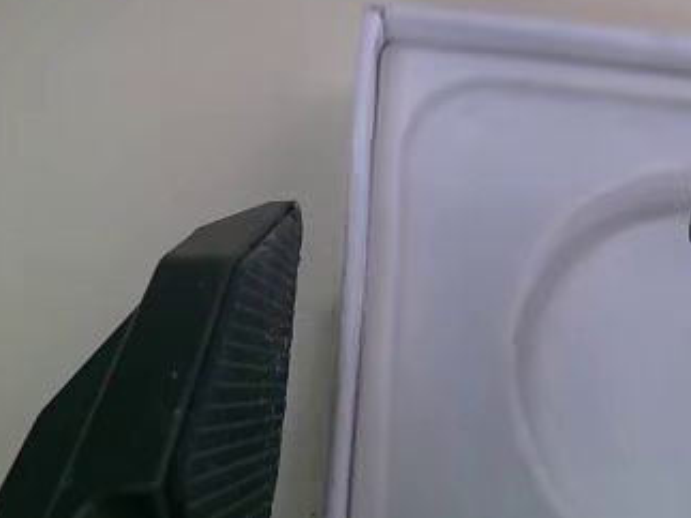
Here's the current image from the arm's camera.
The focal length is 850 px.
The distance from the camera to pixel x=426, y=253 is 11 centimeters.
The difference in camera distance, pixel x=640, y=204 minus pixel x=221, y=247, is 4 centimeters.
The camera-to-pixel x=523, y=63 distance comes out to 12 centimeters.
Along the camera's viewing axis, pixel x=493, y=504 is 10 centimeters out.
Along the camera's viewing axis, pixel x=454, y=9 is 12 centimeters out.
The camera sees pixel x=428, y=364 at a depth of 11 centimeters.
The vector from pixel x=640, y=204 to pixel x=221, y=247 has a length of 6 centimeters.
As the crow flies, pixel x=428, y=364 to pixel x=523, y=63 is 4 centimeters.
